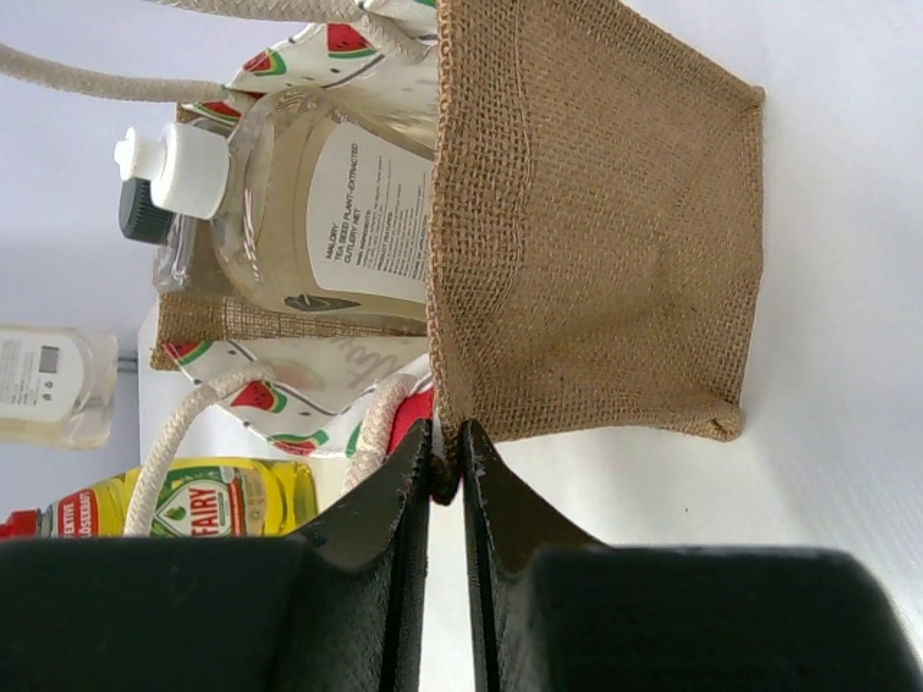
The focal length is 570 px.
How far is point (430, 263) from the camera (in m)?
0.127
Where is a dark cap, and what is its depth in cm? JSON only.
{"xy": [146, 222], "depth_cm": 24.0}
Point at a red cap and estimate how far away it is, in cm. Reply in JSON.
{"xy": [20, 525], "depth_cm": 34.1}
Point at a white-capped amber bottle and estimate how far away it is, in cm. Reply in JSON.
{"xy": [312, 193], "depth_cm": 20.8}
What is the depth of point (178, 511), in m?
0.393
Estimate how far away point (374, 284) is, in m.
0.230
